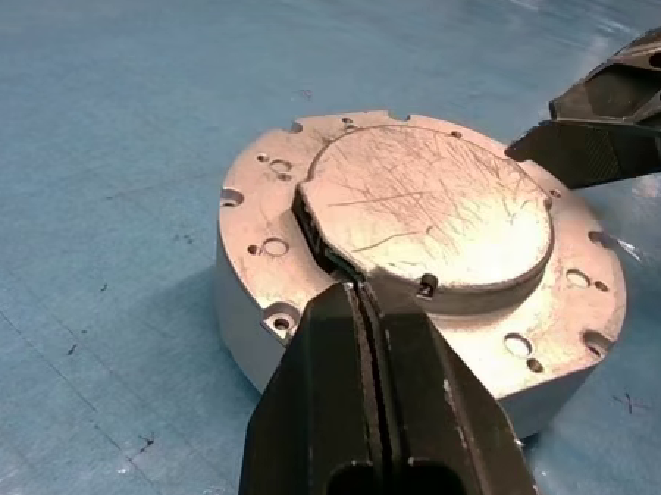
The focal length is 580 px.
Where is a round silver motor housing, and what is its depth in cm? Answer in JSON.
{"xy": [417, 204], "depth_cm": 12.5}
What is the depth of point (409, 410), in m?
0.065
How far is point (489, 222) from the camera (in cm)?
12.5
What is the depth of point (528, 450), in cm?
13.1
